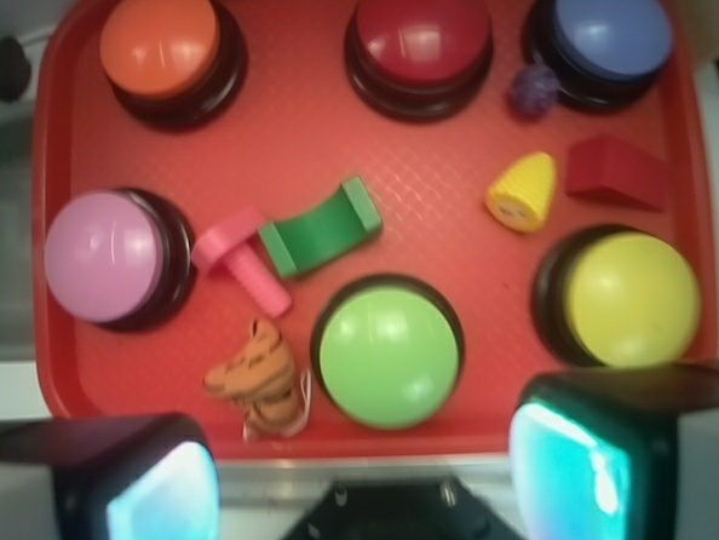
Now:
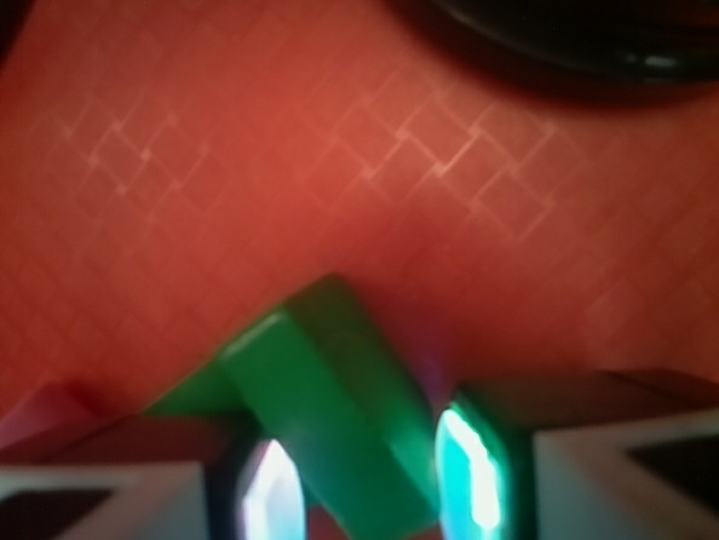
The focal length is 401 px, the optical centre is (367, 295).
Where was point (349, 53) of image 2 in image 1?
[354, 111]
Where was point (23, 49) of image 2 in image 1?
[248, 105]
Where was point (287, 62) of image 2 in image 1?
[336, 114]
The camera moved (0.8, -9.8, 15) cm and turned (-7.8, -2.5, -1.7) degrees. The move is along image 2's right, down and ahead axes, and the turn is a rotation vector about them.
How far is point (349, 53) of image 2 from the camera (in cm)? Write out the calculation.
Same point in image 1: (354, 111)
Lens distortion: small
With the camera's turn undone = (354, 111) rotated by (7.8, 2.5, 1.7) degrees = (378, 40)
Disparity in x = 378 - 349 = 29 px
Pixels from centre = 378 - 367 = 11 px
Depth = (focal length × move right - pixels from centre × move ahead) / disparity = (401 × 0.8 - 11 × 15) / 29 = (320.8 - 165) / 29 = 155.8 / 29 = 5.4 cm
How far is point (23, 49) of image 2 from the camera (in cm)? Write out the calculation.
Same point in image 1: (248, 105)
Lens distortion: too large to triangulate
Estimated depth ≈ 6.6 cm
